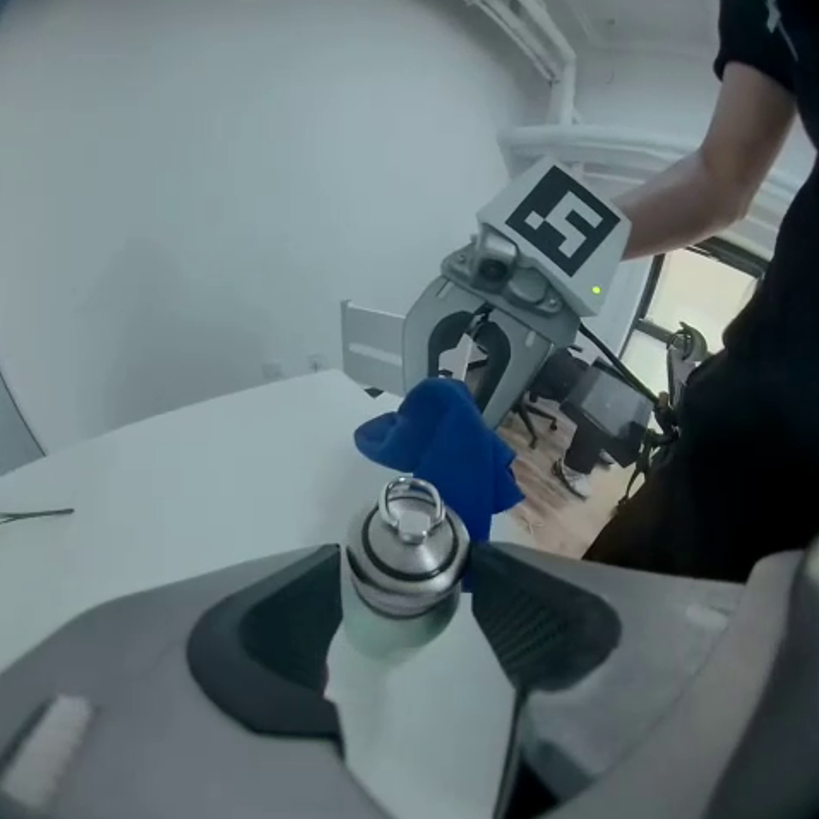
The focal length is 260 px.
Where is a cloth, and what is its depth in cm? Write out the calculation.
Position in the image: (439, 437)
Opposite edges: (399, 406), (511, 504)
Size in the image = √((511 - 399)² + (504 - 406)²) = 149 px
Physical size ≈ 9.4 cm
Depth = focal length · physical size / size in the image = 260 · 9.4 / 149 = 16.4 cm
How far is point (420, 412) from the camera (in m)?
0.156
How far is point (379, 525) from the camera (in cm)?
9.9
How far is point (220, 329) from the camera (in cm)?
94.9
